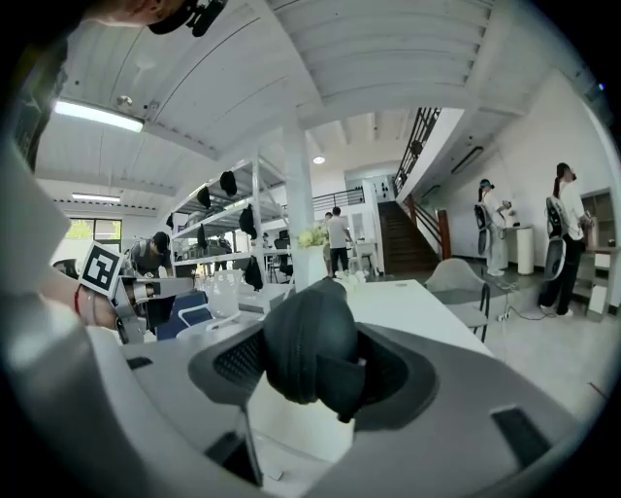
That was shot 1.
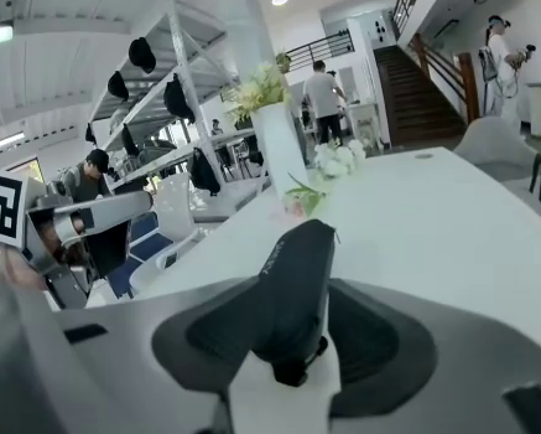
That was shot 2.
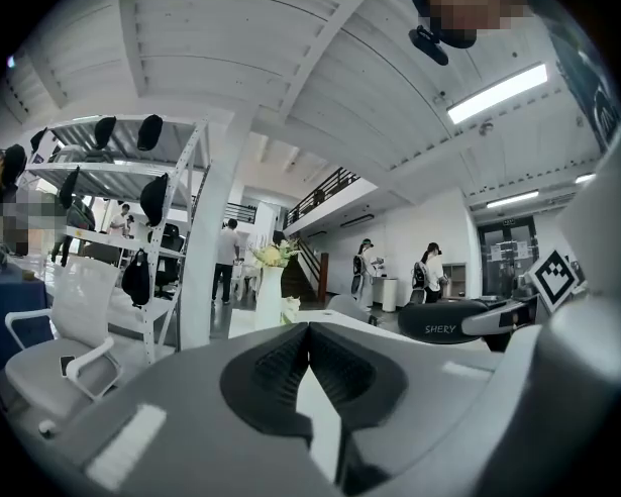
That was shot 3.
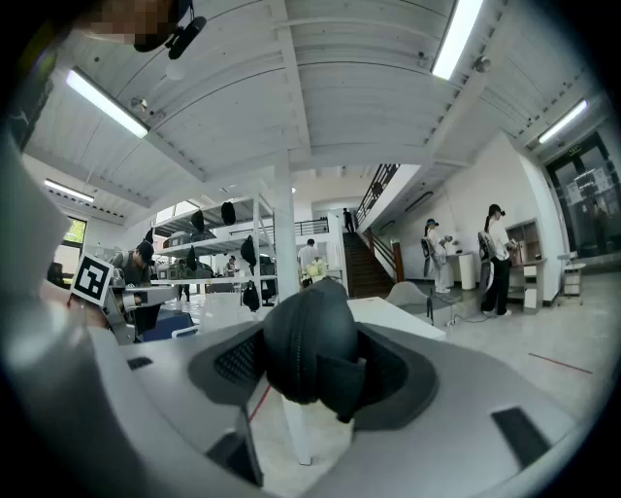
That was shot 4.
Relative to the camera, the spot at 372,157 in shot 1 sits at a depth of 5.82 m.
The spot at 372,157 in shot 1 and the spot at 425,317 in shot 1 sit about 7.46 m from each other.
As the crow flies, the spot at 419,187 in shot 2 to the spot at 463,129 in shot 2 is 3.35 m.
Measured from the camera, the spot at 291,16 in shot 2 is 4.03 m away.
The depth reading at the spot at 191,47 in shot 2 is 1.12 m.
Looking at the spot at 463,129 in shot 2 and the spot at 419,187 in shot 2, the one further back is the spot at 463,129 in shot 2.
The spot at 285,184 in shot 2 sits 0.46 m from the camera.
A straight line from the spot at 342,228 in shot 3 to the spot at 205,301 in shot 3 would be 4.64 m long.
